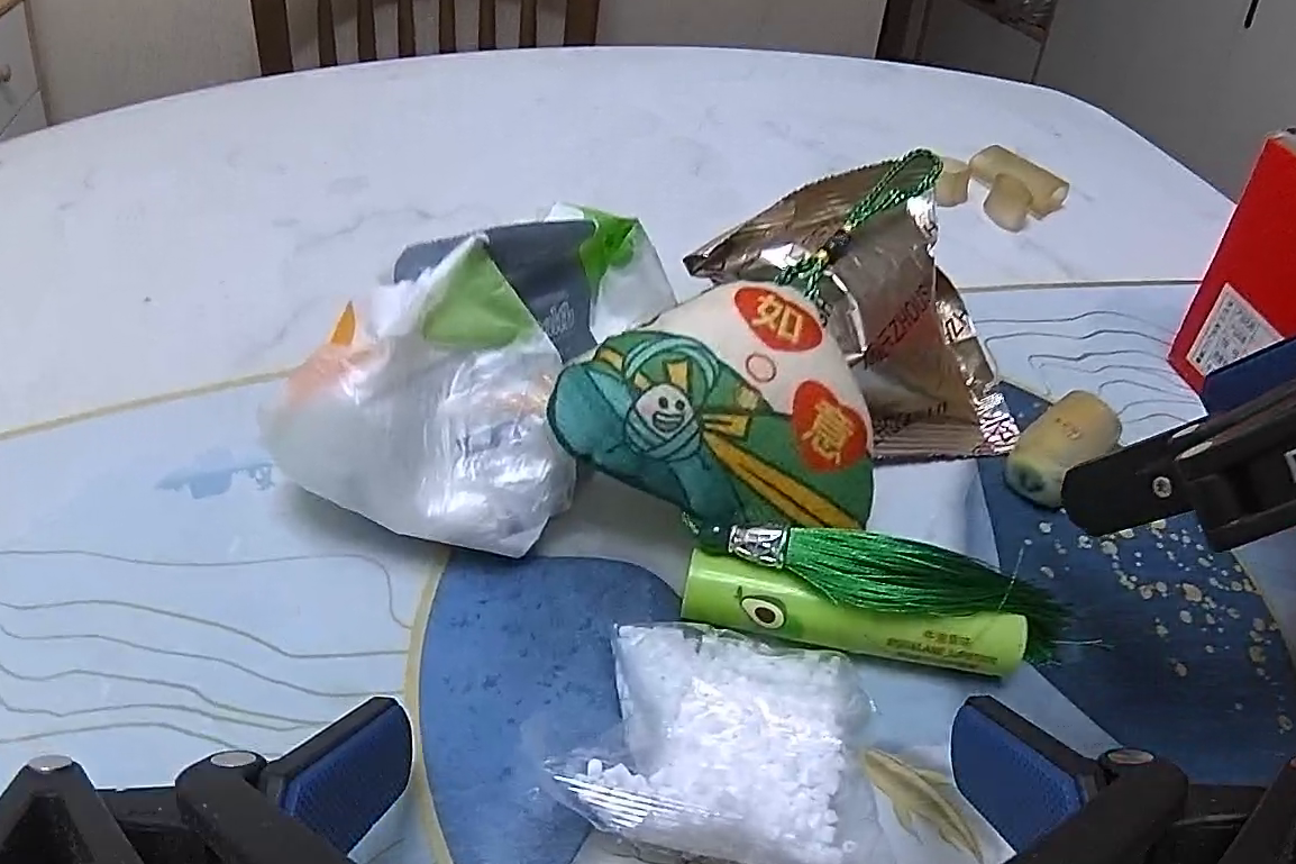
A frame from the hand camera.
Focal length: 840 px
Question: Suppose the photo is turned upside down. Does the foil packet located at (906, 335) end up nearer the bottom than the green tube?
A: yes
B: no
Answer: A: yes

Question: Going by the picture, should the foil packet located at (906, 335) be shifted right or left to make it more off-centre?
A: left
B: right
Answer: B: right

